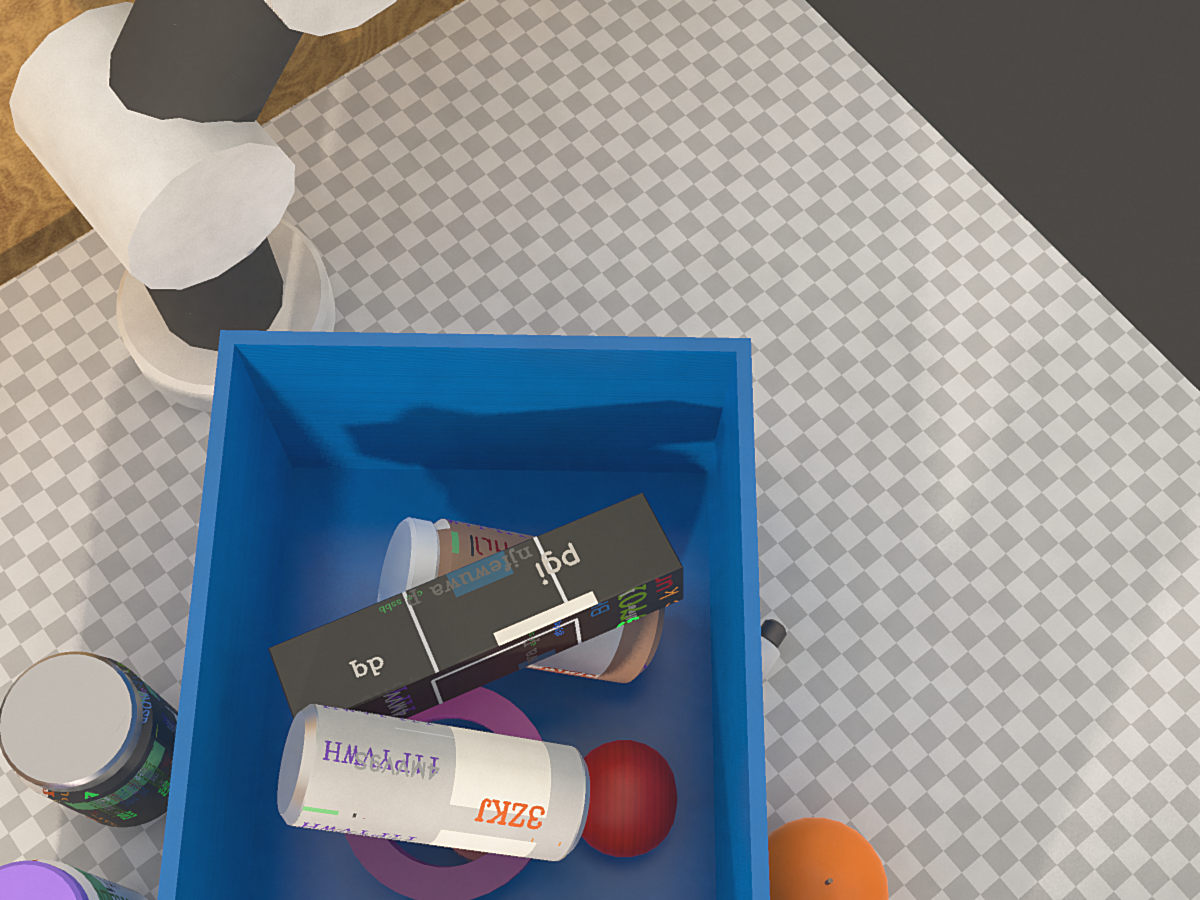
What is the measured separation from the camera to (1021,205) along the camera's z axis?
2066mm

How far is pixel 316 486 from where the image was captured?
890 millimetres

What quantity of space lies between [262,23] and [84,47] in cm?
10.0

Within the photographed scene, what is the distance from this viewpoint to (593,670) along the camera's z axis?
80.3cm

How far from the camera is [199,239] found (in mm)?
745

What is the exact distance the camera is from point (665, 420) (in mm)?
824

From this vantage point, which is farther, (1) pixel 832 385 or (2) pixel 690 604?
(1) pixel 832 385

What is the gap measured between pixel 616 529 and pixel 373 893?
0.244m

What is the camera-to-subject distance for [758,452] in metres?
0.907

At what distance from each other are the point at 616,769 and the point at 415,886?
11.6 centimetres

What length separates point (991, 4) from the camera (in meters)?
2.189

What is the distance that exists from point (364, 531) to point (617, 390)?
7.47 inches

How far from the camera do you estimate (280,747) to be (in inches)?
32.79

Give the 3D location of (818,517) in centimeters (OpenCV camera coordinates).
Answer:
(12.9, 4.0, 89.2)

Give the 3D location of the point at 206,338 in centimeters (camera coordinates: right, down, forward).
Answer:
(-22.6, -6.4, 87.1)

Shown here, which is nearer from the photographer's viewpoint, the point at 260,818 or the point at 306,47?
the point at 260,818

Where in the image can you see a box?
[486,617]

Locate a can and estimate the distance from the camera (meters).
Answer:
(432, 784), 0.664 meters

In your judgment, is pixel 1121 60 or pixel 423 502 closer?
pixel 423 502
